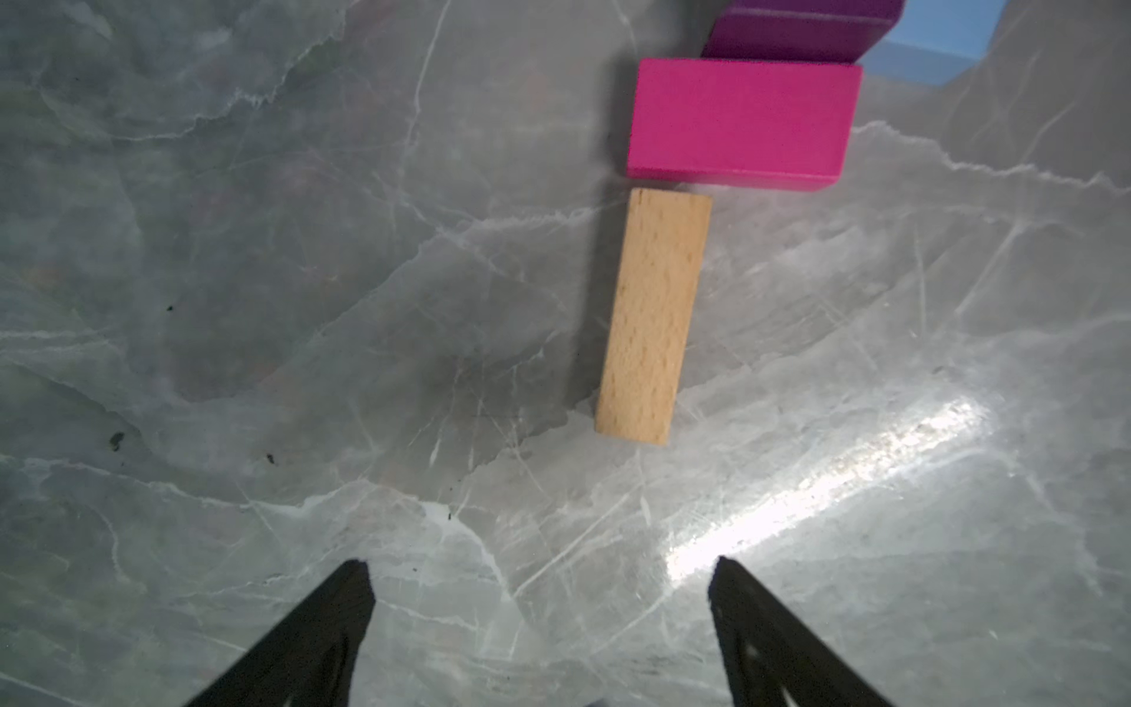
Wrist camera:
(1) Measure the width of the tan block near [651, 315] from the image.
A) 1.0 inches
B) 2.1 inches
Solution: A)
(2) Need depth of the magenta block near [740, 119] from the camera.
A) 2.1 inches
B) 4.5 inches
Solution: B)
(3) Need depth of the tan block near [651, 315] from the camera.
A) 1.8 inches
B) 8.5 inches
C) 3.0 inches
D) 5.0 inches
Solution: D)
